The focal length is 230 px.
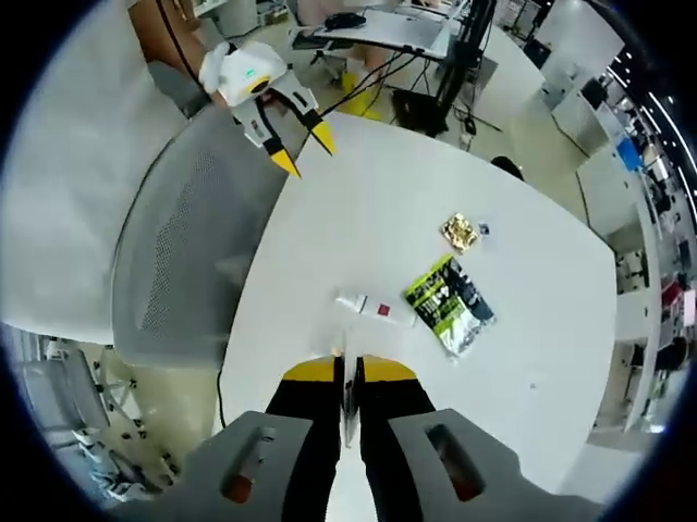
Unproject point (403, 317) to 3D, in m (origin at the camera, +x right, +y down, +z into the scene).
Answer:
(0.074, 0.084, 0.309)

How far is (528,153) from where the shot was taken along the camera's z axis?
4.942ft

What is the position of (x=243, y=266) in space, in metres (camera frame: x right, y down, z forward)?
(-0.186, 0.018, 0.370)

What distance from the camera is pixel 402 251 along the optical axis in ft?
1.191

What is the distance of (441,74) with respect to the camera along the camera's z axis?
1250 millimetres

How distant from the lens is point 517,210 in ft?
1.354

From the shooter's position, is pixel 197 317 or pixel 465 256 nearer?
pixel 197 317

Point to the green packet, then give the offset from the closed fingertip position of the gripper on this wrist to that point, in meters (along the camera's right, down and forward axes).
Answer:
(449, 303), offset (0.148, 0.021, 0.214)

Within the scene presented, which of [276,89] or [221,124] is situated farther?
[221,124]

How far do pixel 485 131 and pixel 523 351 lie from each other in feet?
6.215

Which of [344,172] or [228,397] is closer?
[228,397]

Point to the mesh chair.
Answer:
(184,228)

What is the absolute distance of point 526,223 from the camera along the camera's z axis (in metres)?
0.407

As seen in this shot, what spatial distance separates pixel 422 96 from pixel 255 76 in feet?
5.767

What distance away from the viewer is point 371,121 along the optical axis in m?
0.437

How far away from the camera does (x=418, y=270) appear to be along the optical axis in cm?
35.7

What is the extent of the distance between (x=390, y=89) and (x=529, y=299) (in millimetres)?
1855

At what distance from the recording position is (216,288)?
12.85 inches

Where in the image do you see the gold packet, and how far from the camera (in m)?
[459,231], 0.381 m
